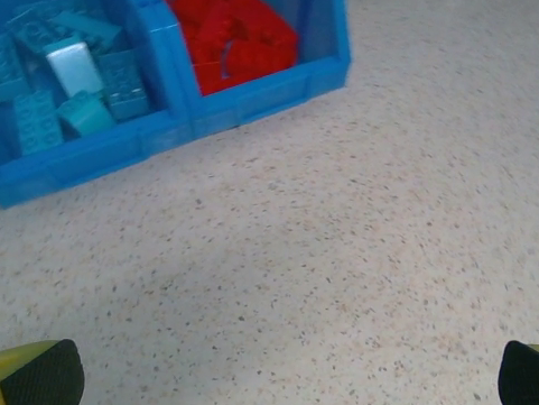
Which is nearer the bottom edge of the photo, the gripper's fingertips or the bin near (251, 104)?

The gripper's fingertips are closer to the bottom edge than the bin near (251, 104).

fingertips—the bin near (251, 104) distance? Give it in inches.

Estimated at 11.7 inches.

